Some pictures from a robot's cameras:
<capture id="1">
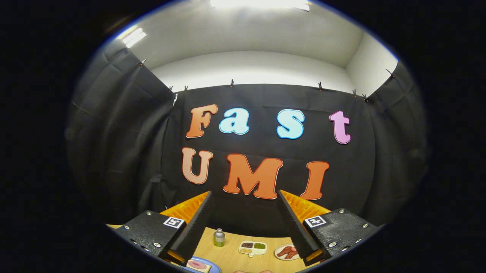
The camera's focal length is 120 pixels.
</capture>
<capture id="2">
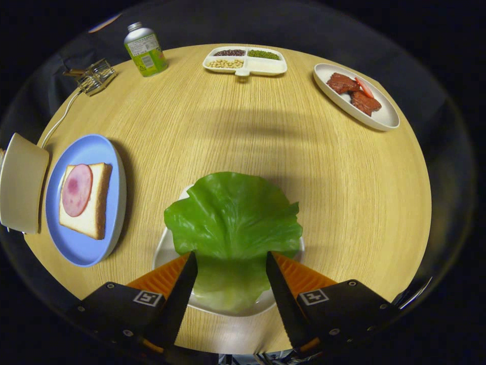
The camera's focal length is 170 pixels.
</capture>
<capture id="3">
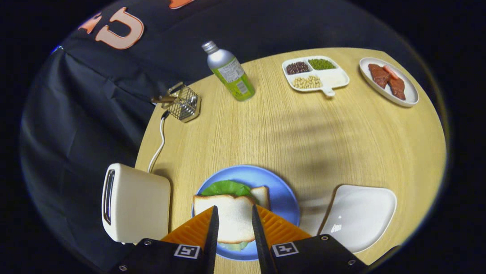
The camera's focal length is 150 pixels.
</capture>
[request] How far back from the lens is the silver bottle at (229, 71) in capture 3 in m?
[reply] I'd estimate 0.290 meters.
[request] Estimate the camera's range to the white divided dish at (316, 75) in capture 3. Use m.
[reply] About 0.311 meters.
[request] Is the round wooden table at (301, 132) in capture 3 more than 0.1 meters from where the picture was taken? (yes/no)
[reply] Yes.
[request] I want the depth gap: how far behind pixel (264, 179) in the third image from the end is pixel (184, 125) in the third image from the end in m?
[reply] About 0.275 meters further away.
